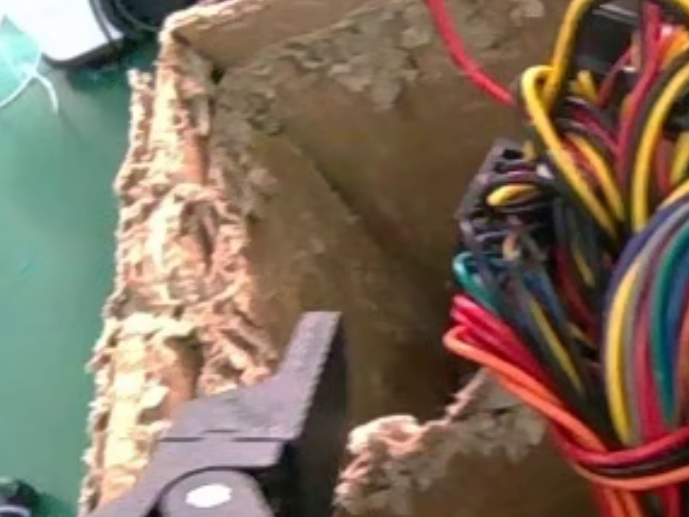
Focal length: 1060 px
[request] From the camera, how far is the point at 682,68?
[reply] 6.1 in
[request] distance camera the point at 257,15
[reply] 9.0 in
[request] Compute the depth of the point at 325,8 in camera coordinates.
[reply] 8.9 in
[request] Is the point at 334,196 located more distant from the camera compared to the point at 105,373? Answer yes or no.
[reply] yes
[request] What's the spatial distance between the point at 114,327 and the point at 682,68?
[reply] 4.1 in
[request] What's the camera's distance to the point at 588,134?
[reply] 6.5 in
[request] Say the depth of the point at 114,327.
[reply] 7.4 in
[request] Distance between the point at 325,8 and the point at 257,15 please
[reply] 0.6 in
